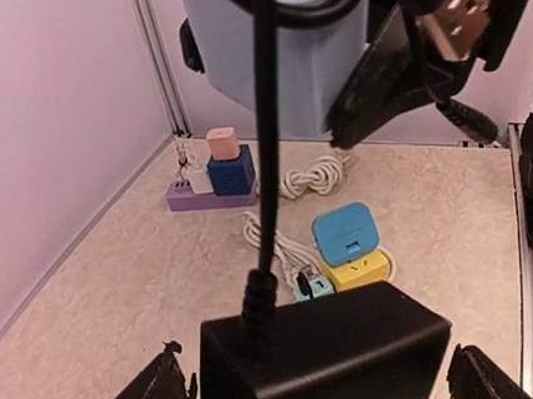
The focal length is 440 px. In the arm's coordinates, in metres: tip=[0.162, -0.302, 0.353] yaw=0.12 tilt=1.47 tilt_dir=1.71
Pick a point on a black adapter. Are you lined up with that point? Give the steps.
Black adapter: at (342, 383)
Spot straight below the gripper: (317, 371)
Offset right in the image ≈ 0.007 m
Offset up in the image ≈ -0.011 m
Image right, in the arm's axes = (cos(yaw), sin(yaw)) = (cos(0.12), sin(0.12)) = (0.993, 0.120)
Image up, in the arm's axes = (-sin(yaw), cos(yaw)) = (-0.120, 0.993)
Move = offset right × image right + offset up × image up = 0.007 × (0.993, 0.120) + (-0.011) × (-0.120, 0.993) = (0.008, -0.010) m
Goal = tip + move = (0.162, -0.302) + (0.008, -0.010) = (0.170, -0.312) m
Distance to move = √(0.008² + (-0.010)²) = 0.013 m
Lined up (within 0.02 m)? 0.013 < 0.02, so yes
